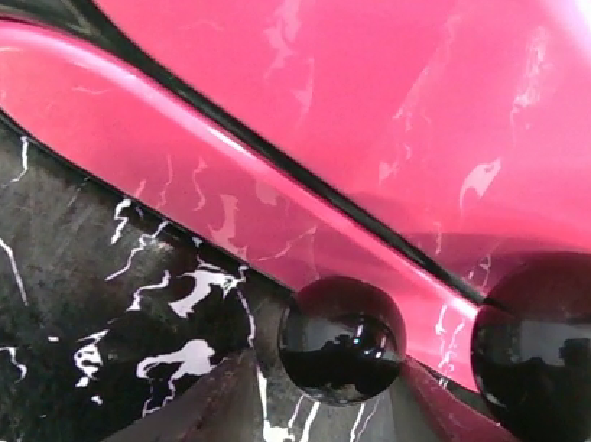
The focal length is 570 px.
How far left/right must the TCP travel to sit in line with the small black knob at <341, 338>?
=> Close to 0.3 centimetres right.
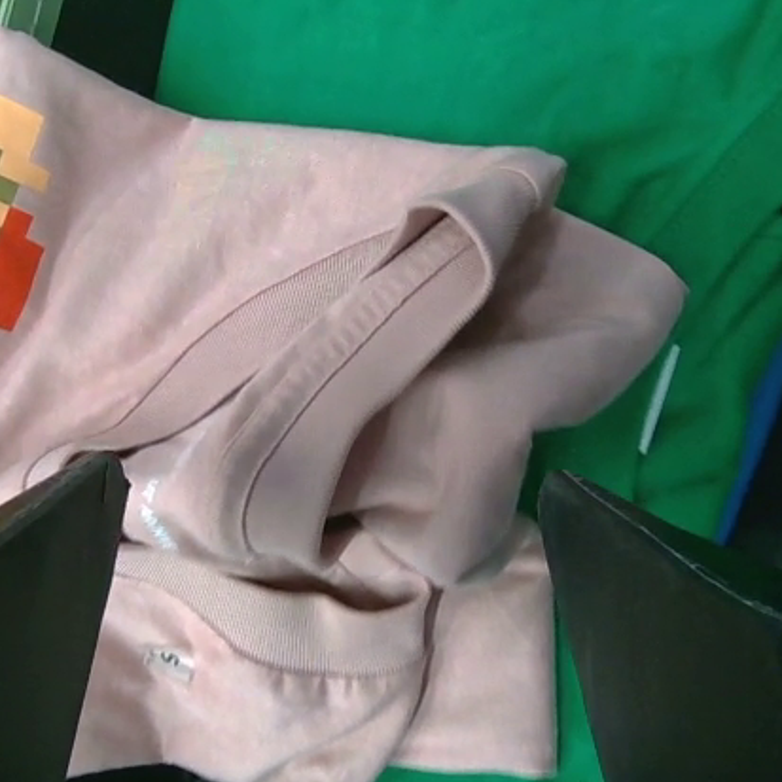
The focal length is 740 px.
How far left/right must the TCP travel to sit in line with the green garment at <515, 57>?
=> Close to 5.3 centimetres right.
